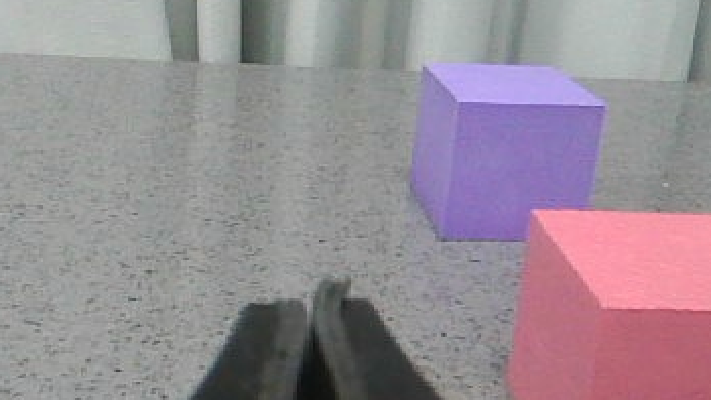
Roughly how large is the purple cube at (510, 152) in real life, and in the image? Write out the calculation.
Real size ≈ 7.9 cm
Endpoints: (415, 149), (596, 156)
Size in the image = √((596 − 415)² + (156 − 149)²) = 181 px
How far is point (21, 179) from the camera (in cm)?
43.6
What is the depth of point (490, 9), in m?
0.658
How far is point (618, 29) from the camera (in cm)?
67.3
